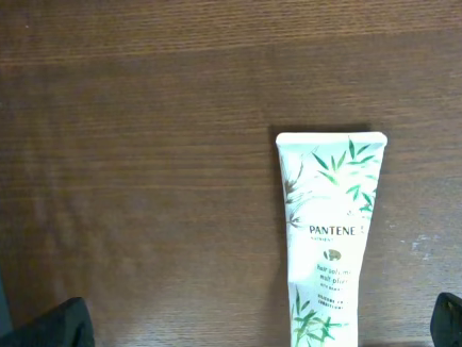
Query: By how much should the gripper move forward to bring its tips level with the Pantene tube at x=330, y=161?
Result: 15.4 centimetres
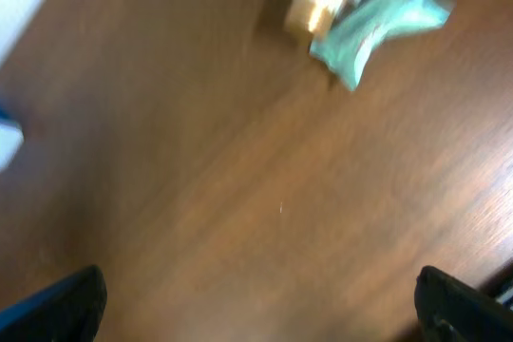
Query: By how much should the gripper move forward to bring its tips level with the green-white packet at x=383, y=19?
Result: 31.0 centimetres
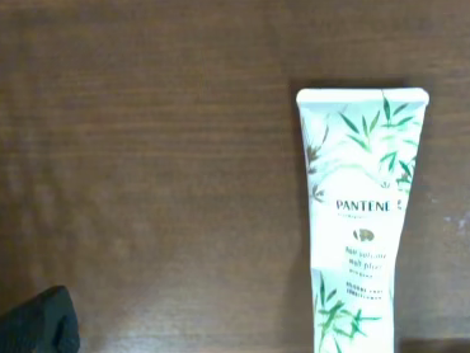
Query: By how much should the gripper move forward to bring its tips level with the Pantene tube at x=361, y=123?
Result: 15.4 centimetres
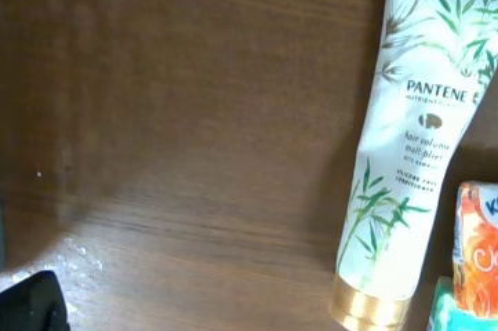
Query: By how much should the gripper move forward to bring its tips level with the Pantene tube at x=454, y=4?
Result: 16.9 centimetres
